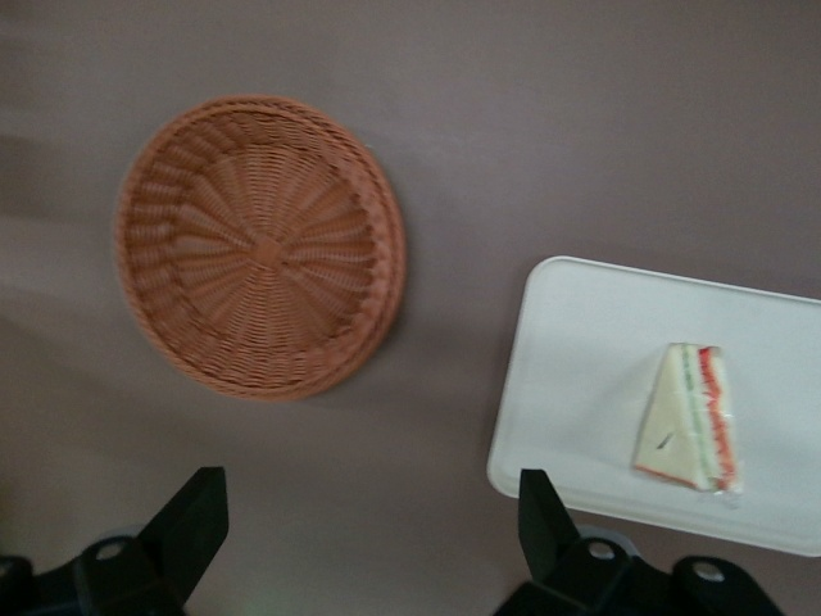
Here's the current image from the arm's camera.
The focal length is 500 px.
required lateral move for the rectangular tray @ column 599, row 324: right
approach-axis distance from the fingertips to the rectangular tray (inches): 13.6
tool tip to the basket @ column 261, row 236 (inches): 15.9
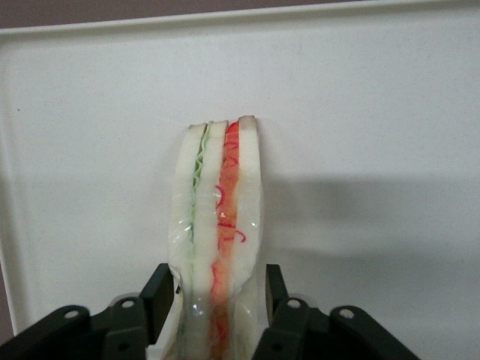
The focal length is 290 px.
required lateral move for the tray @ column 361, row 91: right
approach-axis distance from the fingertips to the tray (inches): 1.7
